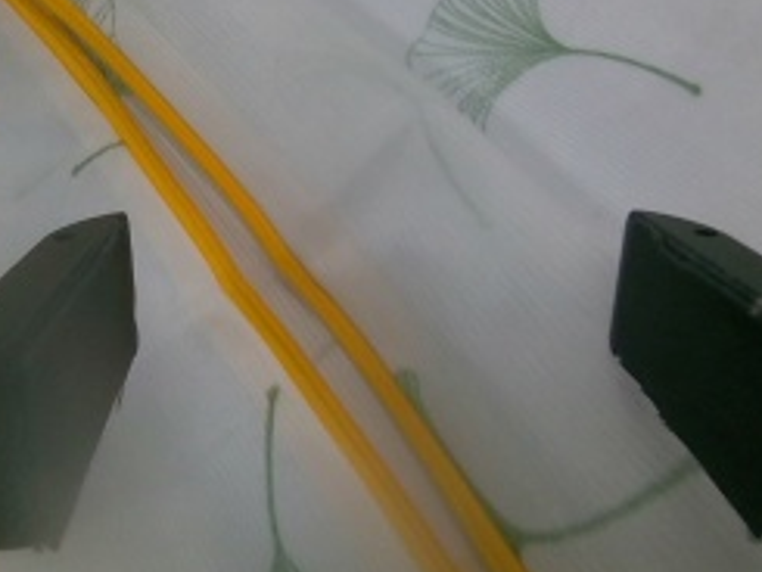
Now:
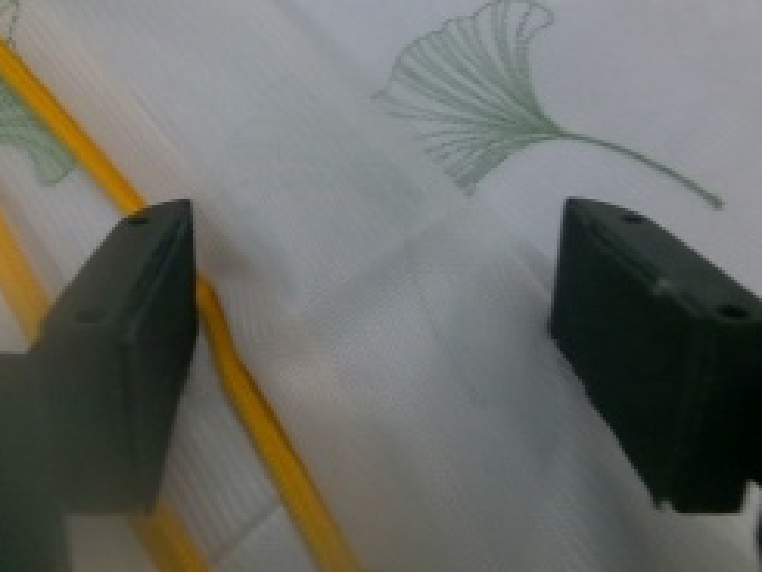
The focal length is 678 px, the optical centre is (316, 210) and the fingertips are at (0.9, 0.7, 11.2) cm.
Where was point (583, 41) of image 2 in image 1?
out of view
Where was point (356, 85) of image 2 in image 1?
[389, 49]
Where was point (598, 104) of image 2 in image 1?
[598, 22]
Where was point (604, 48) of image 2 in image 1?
out of view
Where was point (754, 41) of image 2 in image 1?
out of view
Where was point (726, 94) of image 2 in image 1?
[712, 1]
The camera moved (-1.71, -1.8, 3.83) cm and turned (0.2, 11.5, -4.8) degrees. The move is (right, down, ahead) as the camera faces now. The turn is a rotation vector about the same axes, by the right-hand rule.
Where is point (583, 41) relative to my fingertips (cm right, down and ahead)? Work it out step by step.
In image 1: out of view, so can't triangulate
Estimated depth ≈ 13.2 cm
Right of the camera = (x - centre x) * depth / focal length = (583 - 316) * 13.2 / 678 = 5.2 cm
Down from the camera = (y - centre y) * depth / focal length = (41 - 210) * 13.2 / 678 = -3.3 cm
From the fingertips = (right, down, depth) - fingertips = (5.2, -3.3, 13.2) - (0.9, 0.7, 11.2) = (4.3, -4.0, 2.0) cm
Is that point where the fingertips would close? no
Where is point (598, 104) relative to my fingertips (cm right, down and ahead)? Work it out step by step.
In image 1: (598, 22)
Lens distortion: small
Corrected for the turn = (598, 22) rotated by (-0.2, -11.5, 4.8) degrees = (462, 53)
Shift in x = 462 - 598 = -136 px
Pixels from centre = 462 - 316 = 146 px
Depth = (focal length * move right - pixels from centre * move ahead) / shift = (678 * (-1.71) - 146 * 3.83) / (-136) = (-1159.38 - 559.18) / (-136) = -1718.56 / (-136) = 12.6 cm
Right of the camera = (x - centre x) * depth / focal length = (598 - 316) * 12.6 / 678 = 5.2 cm
Down from the camera = (y - centre y) * depth / focal length = (104 - 210) * 12.6 / 678 = -2.0 cm
From the fingertips = (right, down, depth) - fingertips = (5.2, -2.0, 12.6) - (0.9, 0.7, 11.2) = (4.3, -2.7, 1.4) cm
Is that point where the fingertips would close? no
